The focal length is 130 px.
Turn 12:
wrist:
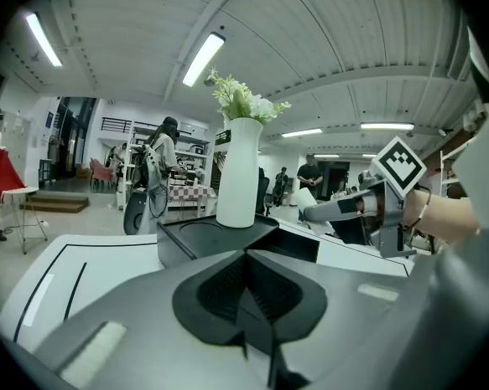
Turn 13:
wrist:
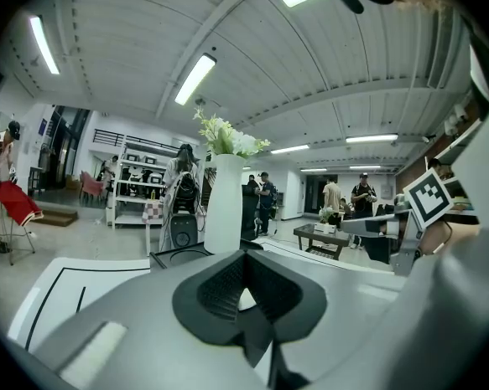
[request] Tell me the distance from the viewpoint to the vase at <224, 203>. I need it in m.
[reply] 0.28
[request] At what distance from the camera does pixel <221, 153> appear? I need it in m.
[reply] 0.29
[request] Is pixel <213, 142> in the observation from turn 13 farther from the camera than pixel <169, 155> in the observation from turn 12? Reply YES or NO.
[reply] NO
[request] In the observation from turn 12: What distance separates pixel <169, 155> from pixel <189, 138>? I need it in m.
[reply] 2.12
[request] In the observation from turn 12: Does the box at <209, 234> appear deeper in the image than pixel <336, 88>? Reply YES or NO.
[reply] NO
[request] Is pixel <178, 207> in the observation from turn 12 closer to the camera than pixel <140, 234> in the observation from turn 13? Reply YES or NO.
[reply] NO
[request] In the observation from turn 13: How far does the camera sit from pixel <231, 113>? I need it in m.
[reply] 2.68
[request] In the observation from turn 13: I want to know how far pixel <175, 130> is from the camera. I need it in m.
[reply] 3.16
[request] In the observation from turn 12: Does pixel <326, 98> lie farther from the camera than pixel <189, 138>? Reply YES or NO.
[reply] NO
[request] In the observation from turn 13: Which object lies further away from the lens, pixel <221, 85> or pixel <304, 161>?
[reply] pixel <304, 161>
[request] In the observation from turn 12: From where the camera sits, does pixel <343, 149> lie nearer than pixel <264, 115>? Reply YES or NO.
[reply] NO
